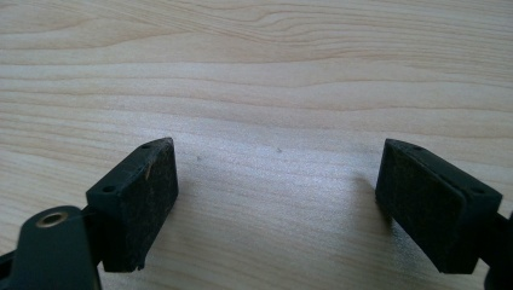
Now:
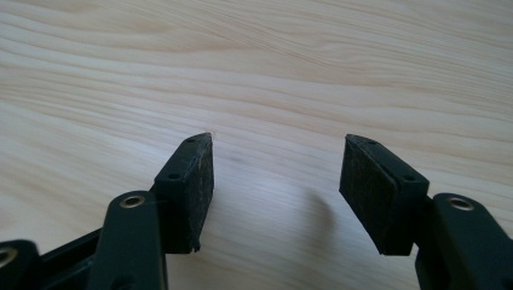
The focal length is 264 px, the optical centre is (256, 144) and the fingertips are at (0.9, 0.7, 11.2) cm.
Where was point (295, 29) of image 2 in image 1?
[232, 4]
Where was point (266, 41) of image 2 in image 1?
[197, 22]
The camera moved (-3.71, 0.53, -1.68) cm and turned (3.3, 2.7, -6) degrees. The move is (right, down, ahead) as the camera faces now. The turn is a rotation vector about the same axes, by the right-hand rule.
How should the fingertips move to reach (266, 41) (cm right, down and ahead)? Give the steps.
Match in image 1: (197, 22)
Lens distortion: small
Corrected for the turn = (197, 22) rotated by (-3.3, -2.7, 6) degrees = (198, 33)
Disparity in x = 198 - 266 = -68 px
Pixels from centre = 198 - 256 = -58 px
Depth = (focal length * move right - pixels from centre * move ahead) / disparity = (264 * (-3.71) - (-58) * (-1.68)) / (-68) = (-979.44 - 97.44) / (-68) = -1076.88 / (-68) = 15.8 cm
Right of the camera = (x - centre x) * depth / focal length = (266 - 256) * 15.8 / 264 = 0.6 cm
Down from the camera = (y - centre y) * depth / focal length = (41 - 144) * 15.8 / 264 = -6.2 cm
Offset = (right, down, depth) - fingertips = (0.6, -6.2, 15.8) - (0.9, 0.7, 11.2) = (-0.3, -6.9, 4.6) cm
Between the fingers? no
